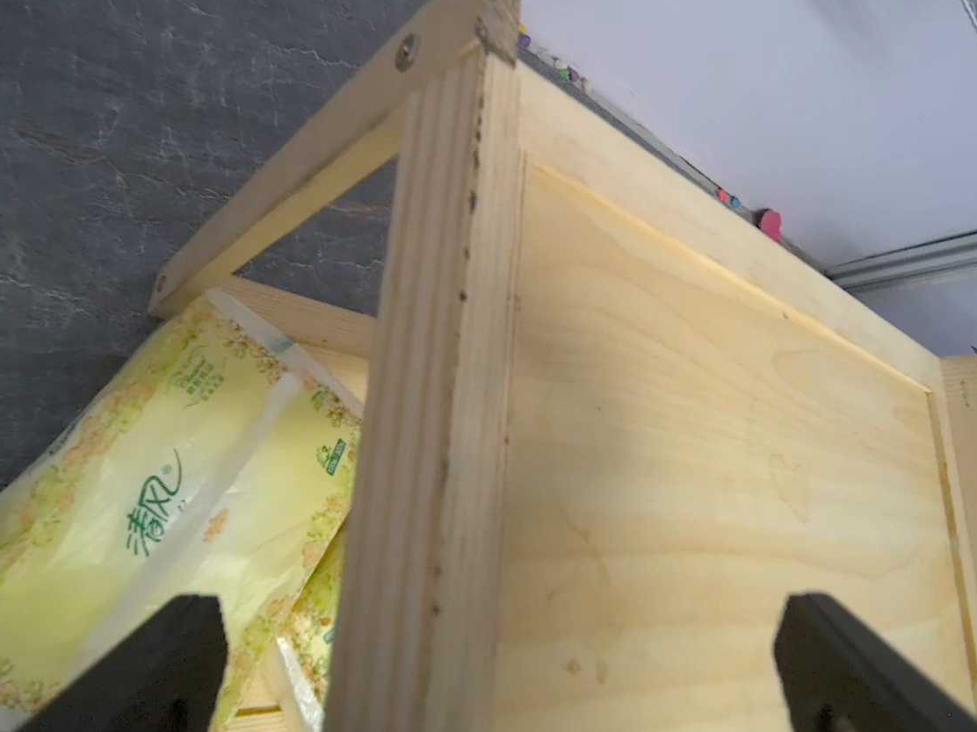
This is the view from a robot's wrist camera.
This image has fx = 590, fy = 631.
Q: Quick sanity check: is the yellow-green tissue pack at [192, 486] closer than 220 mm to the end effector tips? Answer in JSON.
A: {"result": true}
